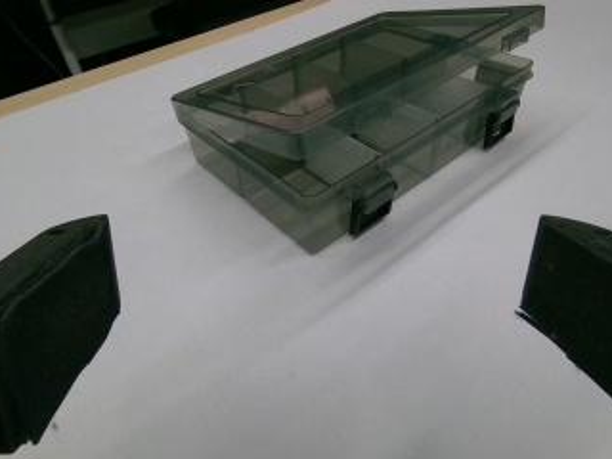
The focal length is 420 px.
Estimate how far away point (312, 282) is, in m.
0.207
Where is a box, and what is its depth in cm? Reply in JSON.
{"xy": [333, 123], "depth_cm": 18.9}
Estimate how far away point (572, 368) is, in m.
0.165
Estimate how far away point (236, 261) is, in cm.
22.2
